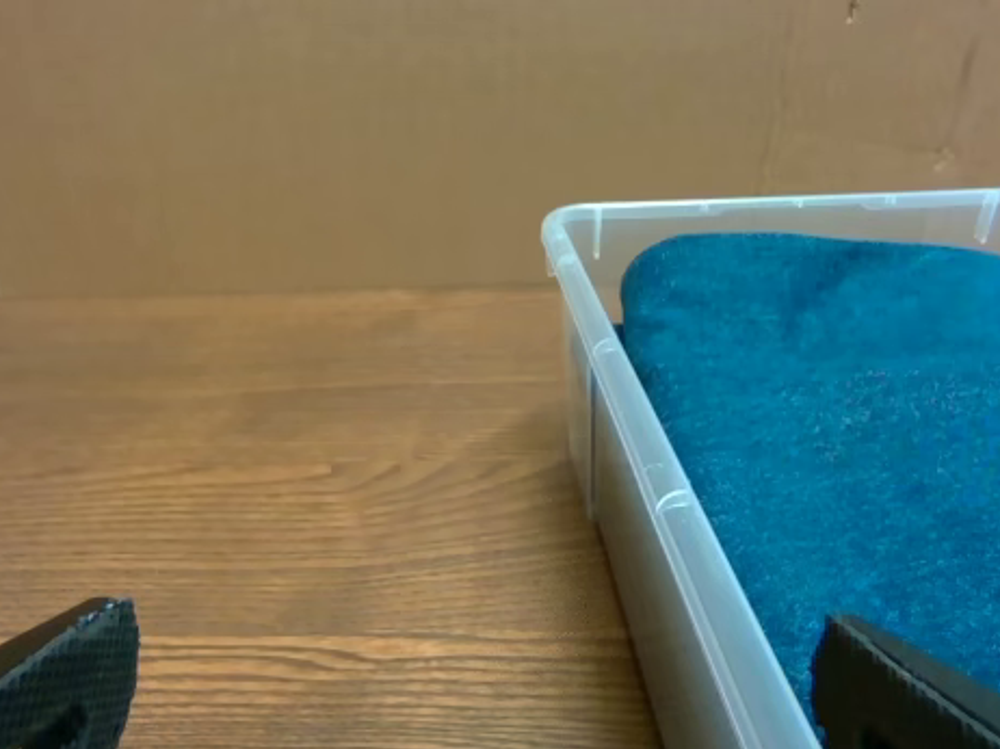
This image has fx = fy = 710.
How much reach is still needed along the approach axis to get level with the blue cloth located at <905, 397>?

14.1 centimetres from the fingertips.

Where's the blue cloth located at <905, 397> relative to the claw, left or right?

I'd say right.

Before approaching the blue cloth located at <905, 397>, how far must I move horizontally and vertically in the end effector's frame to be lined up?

Move the gripper 14.7 centimetres to the right and 3.3 centimetres down.

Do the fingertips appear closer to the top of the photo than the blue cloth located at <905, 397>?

No.

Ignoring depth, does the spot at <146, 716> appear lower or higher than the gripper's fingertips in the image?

The spot at <146, 716> is lower in the image.

